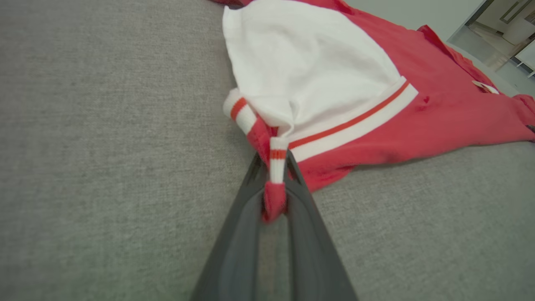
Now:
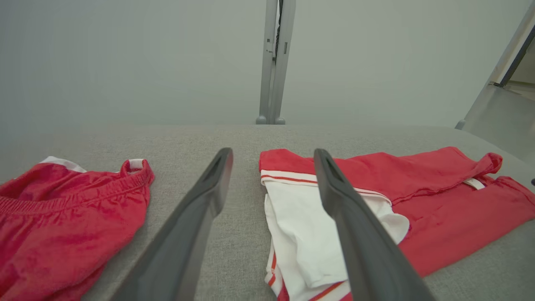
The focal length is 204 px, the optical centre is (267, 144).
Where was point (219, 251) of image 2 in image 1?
[114, 184]
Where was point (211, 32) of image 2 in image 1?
out of view
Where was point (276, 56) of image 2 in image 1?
out of view
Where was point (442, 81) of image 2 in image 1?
out of view
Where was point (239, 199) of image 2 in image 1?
[172, 78]
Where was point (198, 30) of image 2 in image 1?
out of view
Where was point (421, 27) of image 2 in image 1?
out of view
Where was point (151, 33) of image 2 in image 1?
out of view
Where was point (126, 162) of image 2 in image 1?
out of view
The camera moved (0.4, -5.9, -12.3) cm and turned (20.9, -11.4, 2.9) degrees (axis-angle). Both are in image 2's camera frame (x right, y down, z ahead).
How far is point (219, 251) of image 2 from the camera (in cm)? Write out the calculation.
Match in image 1: (114, 184)
Lens distortion: small
Without the rotation = (114, 184) rotated by (-20.9, 11.4, -2.9) degrees = (157, 268)
Shift in x = 157 - 219 = -62 px
Pixels from centre = 157 - 267 = -110 px
Depth = (focal length * move right - pixels from centre * move ahead) / shift = (204 * 0.4 - (-110) * (-12.3)) / (-62) = (81.6 - 1353) / (-62) = -1271.4 / (-62) = 20.5 cm
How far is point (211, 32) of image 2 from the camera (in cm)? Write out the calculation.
Match in image 1: out of view, so can't triangulate
Depth ≈ 59.1 cm
